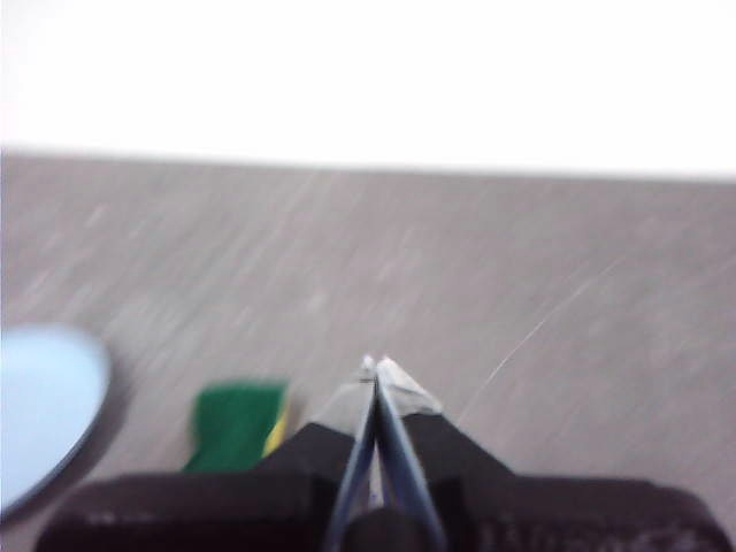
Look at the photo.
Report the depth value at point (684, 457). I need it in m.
It's about 0.379 m away.

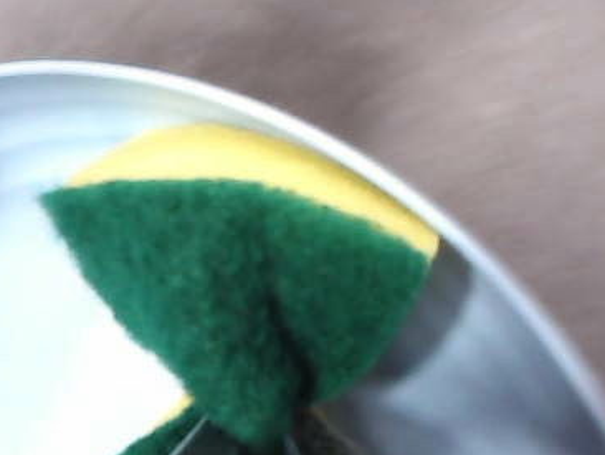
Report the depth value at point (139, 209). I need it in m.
It's about 0.125 m away.

